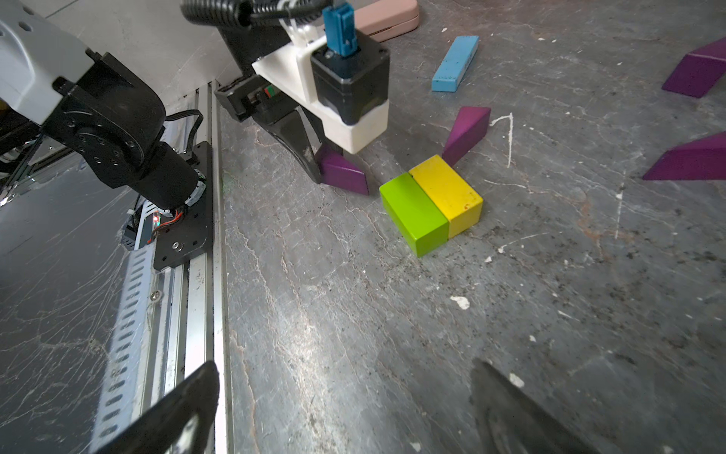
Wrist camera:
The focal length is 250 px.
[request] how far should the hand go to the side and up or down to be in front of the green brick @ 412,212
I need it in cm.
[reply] 4.8 cm right; 0.7 cm up
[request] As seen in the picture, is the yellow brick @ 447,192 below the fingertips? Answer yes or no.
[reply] no
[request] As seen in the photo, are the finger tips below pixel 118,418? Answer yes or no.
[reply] no
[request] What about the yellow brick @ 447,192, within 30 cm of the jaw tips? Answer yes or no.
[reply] yes
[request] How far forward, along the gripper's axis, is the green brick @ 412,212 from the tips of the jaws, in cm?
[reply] 12.3 cm
